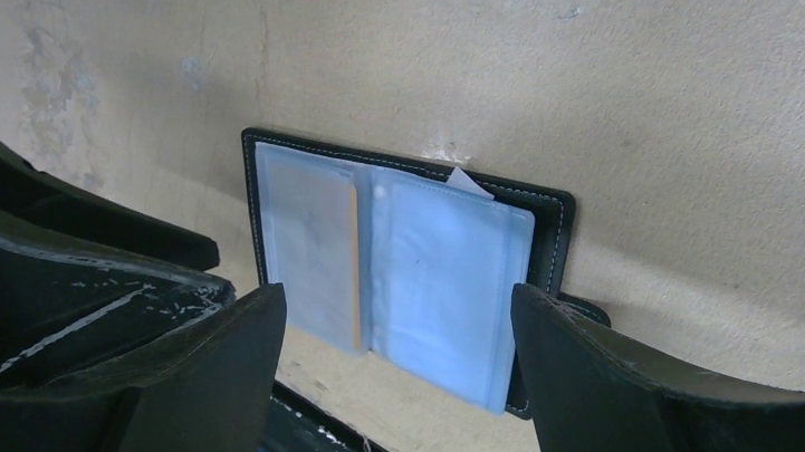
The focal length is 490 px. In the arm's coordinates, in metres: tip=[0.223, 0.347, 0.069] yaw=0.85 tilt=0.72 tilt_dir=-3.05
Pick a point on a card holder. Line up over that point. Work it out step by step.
Card holder: at (394, 308)
Going straight down, the gripper lands at: (462, 248)
Offset right in the image ~ -0.033 m
Offset up in the image ~ -0.037 m
Image right, in the arm's axes = (cos(yaw), sin(yaw)) = (cos(0.85), sin(0.85)) = (0.660, 0.751)
Image up, in the arm's axes = (-sin(yaw), cos(yaw)) = (-0.751, 0.660)
Move = offset right * image right + offset up * image up = -0.033 * (0.660, 0.751) + (-0.037) * (-0.751, 0.660) = (0.006, -0.049) m
Goal = tip + move = (0.223, 0.347) + (0.006, -0.049) = (0.229, 0.298) m
Distance to move = sqrt(0.006**2 + (-0.049)**2) = 0.049 m
Lined up before moving (within 0.02 m)? 0.049 >= 0.02, so no
